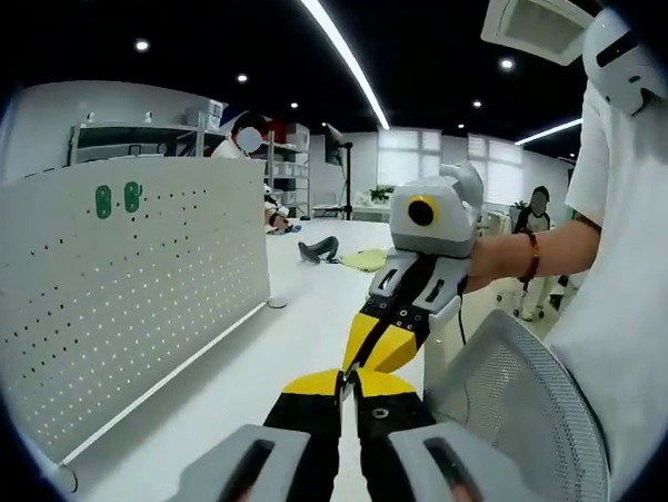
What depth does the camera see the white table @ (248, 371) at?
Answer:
~0.362 metres
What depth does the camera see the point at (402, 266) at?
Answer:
~0.205 metres
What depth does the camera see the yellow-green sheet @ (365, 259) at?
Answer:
~0.952 metres
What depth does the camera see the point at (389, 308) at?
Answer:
~0.173 metres
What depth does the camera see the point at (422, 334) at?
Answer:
~0.149 metres
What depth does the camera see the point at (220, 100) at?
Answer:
~2.942 metres
